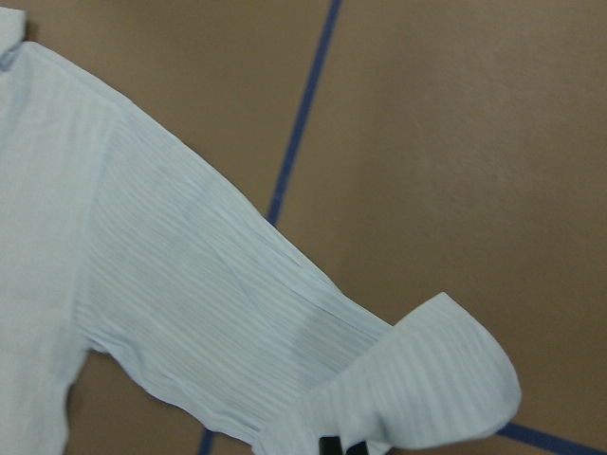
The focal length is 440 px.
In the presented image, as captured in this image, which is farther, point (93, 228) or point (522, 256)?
point (93, 228)

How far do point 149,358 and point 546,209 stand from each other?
12.31 inches

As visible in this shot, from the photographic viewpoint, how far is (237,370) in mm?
322

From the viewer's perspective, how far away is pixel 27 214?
398 millimetres

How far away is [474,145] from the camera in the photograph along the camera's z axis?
0.328m

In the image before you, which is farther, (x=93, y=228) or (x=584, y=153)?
(x=93, y=228)

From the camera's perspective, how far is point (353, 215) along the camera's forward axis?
13.17 inches

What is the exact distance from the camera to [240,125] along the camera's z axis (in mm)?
378

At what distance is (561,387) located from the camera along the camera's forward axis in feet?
0.910

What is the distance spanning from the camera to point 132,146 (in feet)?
1.281

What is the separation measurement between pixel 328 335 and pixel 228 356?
7.8cm

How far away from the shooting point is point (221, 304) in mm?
339

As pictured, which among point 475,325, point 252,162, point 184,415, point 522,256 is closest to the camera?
point 475,325

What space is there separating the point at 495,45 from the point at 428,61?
0.052 meters

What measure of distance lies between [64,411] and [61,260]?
0.399ft

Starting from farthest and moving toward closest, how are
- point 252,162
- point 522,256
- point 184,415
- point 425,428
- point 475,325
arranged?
1. point 252,162
2. point 184,415
3. point 522,256
4. point 475,325
5. point 425,428

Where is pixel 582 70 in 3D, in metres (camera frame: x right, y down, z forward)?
(0.206, -0.115, 0.323)

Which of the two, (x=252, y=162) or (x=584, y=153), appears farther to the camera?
(x=252, y=162)

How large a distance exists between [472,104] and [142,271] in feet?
0.963

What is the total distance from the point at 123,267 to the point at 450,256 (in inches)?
10.25

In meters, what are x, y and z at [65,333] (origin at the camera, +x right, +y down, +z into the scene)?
(-0.194, 0.087, 0.356)

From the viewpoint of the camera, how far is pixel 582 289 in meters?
0.288

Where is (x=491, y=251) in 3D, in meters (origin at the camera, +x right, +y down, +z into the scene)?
(0.130, 0.018, 0.306)
